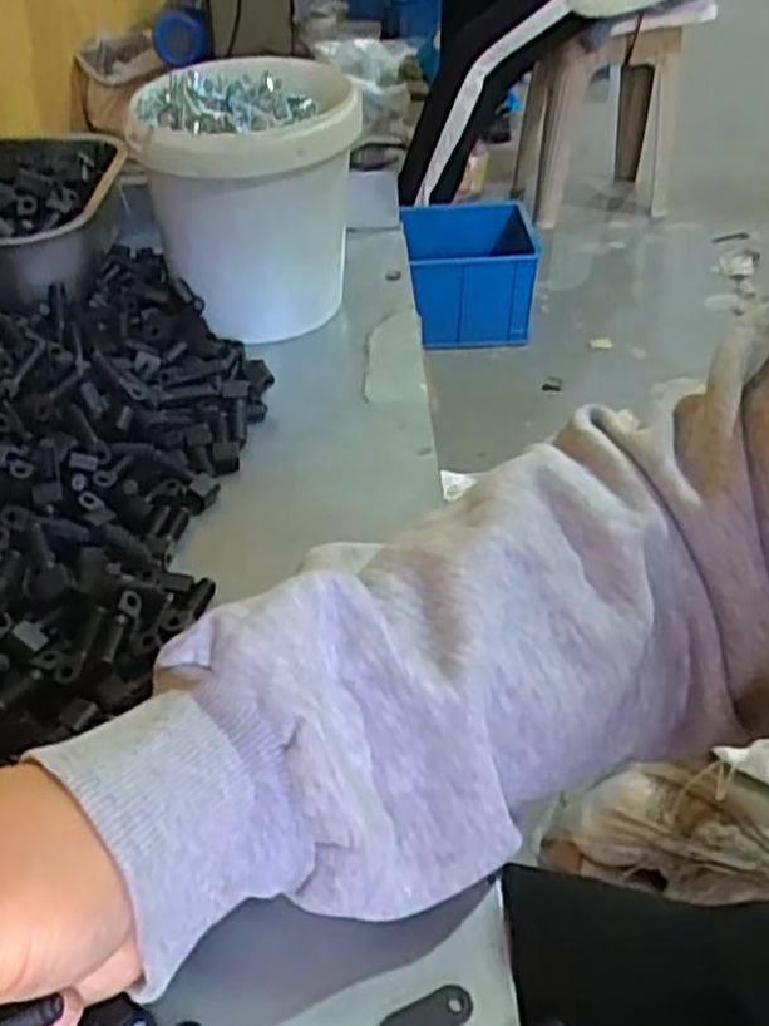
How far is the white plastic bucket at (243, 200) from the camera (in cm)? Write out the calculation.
Edge pixels: (243, 57), (243, 344)
Physical size ≈ 16.3 cm
Apparent size = 344 − 57 = 287 px
Focal length ≈ 940 px
Depth = focal length × physical size ÷ apparent size = 940 × 16.3 ÷ 287 = 53.4 cm
